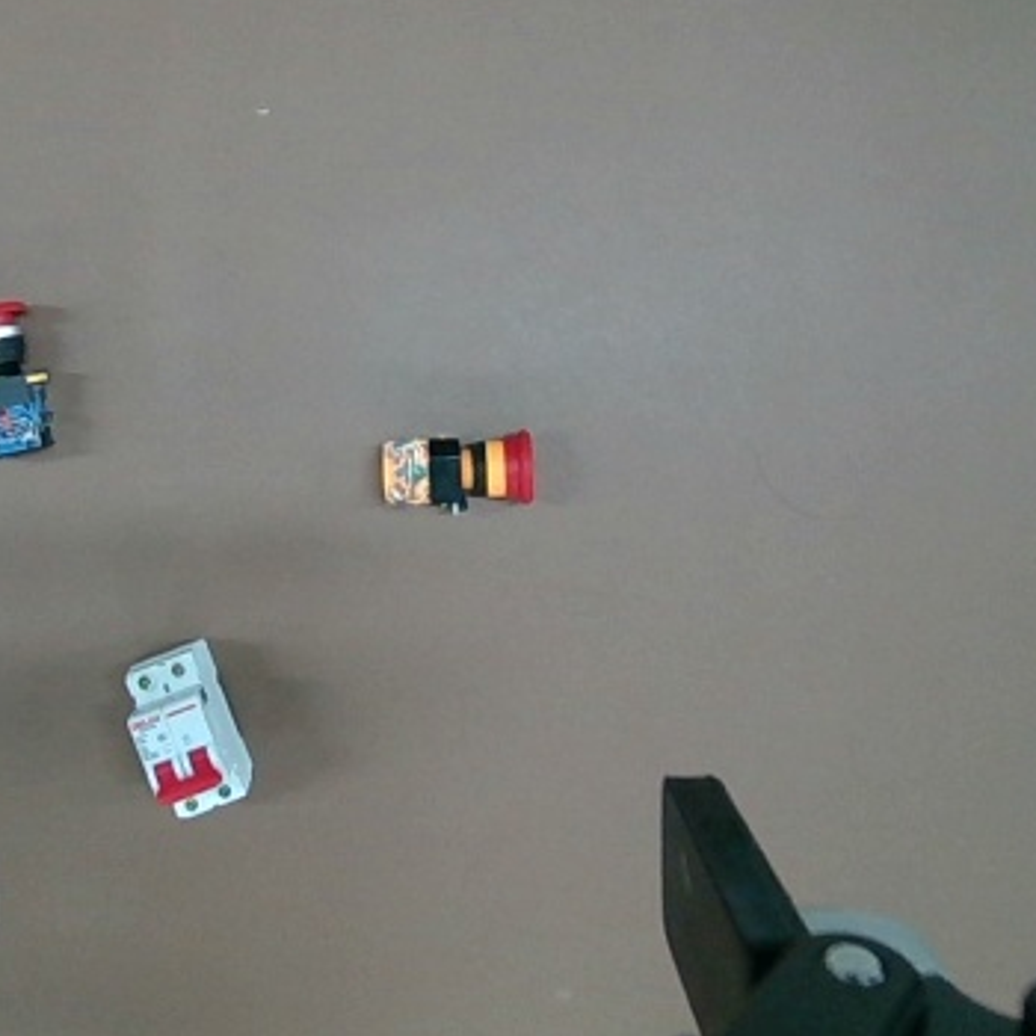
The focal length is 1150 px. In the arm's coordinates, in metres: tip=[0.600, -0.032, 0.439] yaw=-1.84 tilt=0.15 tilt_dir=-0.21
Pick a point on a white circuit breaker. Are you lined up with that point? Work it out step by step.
White circuit breaker: at (193, 750)
Where the gripper would land: (379, 524)
Gap right in the picture ~ -0.088 m
Gap up in the picture ~ -0.100 m
Picture right, in the arm's axes = (cos(yaw), sin(yaw)) = (cos(-1.84), sin(-1.84)) = (-0.266, -0.964)
Picture up, in the arm's axes = (-sin(yaw), cos(yaw)) = (0.964, -0.266)
Move = gap right * picture right + gap up * picture up = -0.088 * (-0.266, -0.964) + (-0.100) * (0.964, -0.266) = (-0.073, 0.111) m
Target = tip + move = (0.600, -0.032) + (-0.073, 0.111) = (0.527, 0.079) m
Distance to move = sqrt((-0.073)**2 + 0.111**2) = 0.133 m
Lined up (within 0.02 m)? 0.133 >= 0.02, so no
